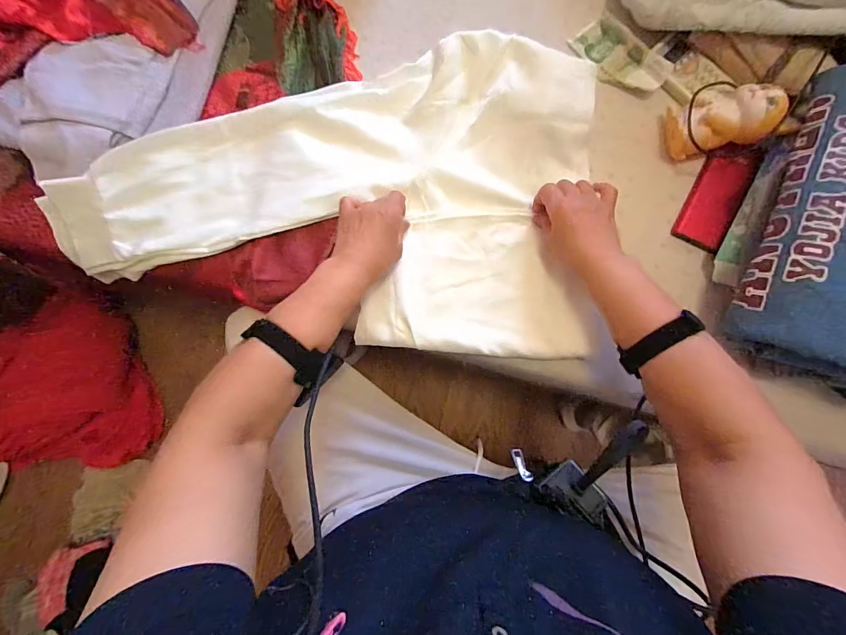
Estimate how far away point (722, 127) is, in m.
0.431
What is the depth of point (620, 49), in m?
0.491
